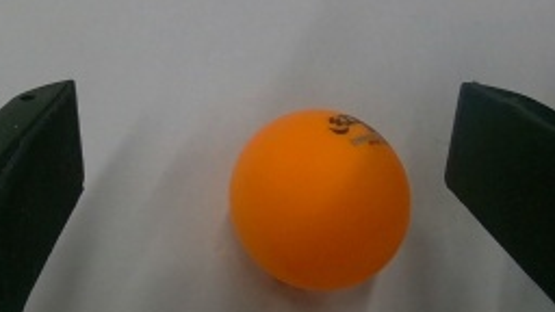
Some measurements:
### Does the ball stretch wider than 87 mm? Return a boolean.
False

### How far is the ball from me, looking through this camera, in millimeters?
91 mm from the camera.

